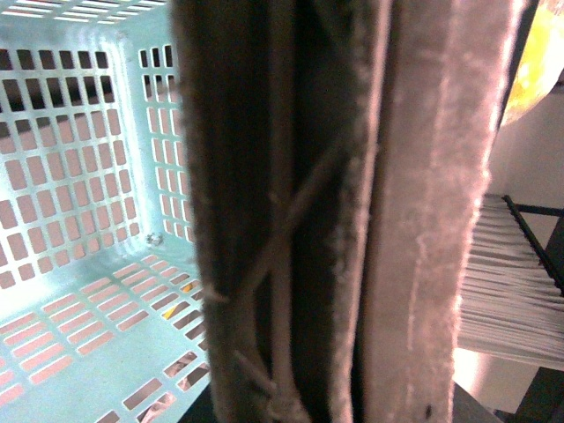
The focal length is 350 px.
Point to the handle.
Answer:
[352,220]

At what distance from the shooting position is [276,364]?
0.202ft

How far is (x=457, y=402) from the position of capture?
0.195 ft
